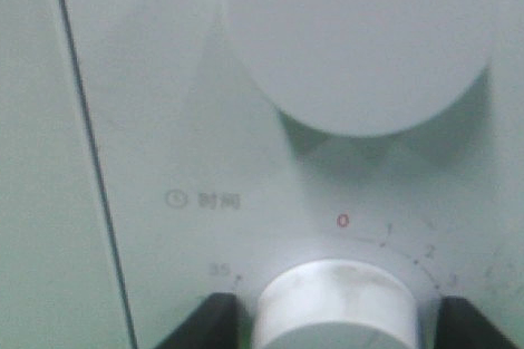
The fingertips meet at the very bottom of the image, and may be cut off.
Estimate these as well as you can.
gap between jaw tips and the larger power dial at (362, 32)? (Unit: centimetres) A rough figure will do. The straight-line distance between the gripper tips and the larger power dial at (362, 32) is 7 centimetres.
